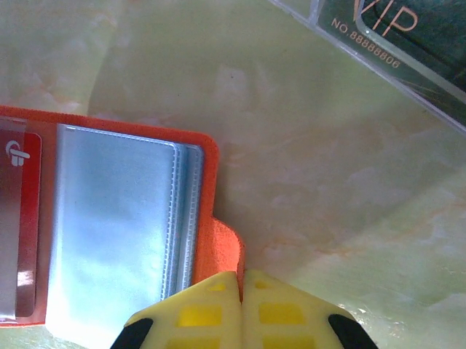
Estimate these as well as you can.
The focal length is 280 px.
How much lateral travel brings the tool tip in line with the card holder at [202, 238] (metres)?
0.014 metres left
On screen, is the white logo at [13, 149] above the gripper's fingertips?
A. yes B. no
A
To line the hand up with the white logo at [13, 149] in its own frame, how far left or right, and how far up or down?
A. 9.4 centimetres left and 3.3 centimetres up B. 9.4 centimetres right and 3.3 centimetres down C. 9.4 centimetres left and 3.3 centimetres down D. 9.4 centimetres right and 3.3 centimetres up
A
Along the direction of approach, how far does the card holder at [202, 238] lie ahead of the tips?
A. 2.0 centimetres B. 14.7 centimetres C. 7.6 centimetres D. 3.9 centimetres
A
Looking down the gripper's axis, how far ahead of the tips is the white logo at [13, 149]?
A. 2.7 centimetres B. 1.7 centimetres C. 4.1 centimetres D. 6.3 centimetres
C
